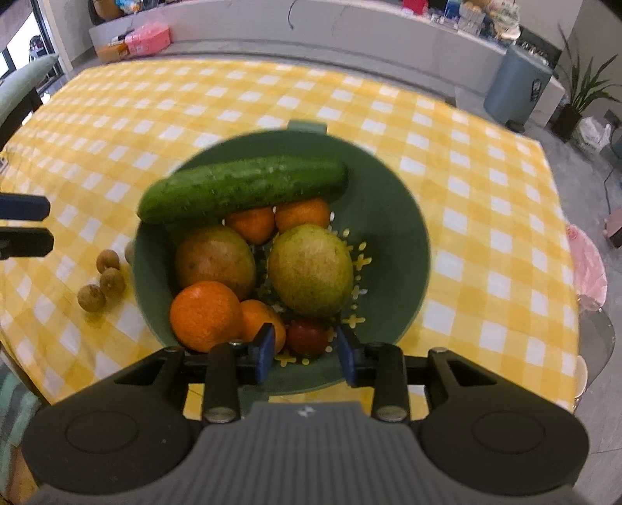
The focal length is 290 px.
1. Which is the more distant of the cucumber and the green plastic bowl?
green plastic bowl
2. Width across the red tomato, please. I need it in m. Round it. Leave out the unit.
0.03
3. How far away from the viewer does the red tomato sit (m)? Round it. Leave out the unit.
0.20
